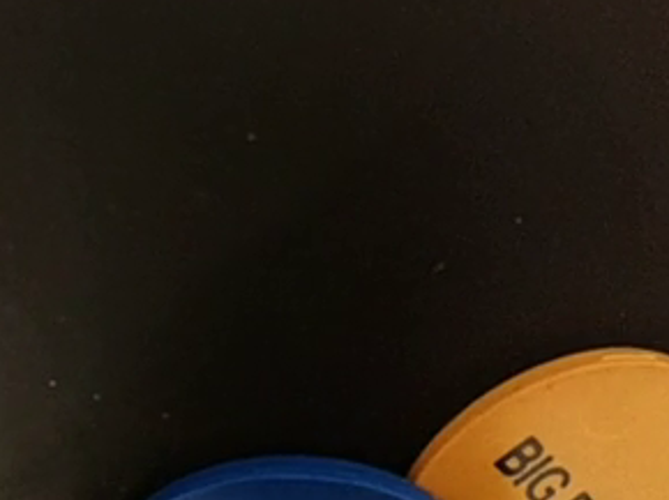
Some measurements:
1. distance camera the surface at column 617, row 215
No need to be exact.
8 cm.
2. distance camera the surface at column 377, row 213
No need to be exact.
8 cm.
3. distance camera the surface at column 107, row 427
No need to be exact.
8 cm.
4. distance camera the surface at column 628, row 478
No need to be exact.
10 cm.
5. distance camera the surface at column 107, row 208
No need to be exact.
7 cm.
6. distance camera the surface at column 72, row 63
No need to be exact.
7 cm.
